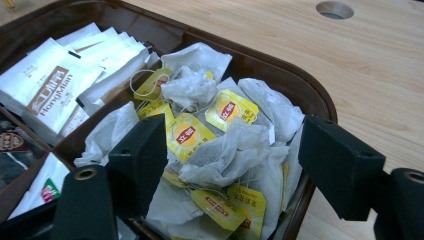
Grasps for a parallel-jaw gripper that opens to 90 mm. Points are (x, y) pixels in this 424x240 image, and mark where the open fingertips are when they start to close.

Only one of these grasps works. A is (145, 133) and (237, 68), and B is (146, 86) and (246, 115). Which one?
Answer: A

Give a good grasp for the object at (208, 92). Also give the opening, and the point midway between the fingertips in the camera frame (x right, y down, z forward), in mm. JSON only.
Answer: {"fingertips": [[161, 114], [225, 85]], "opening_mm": 48, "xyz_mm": [-12, -14, 148]}

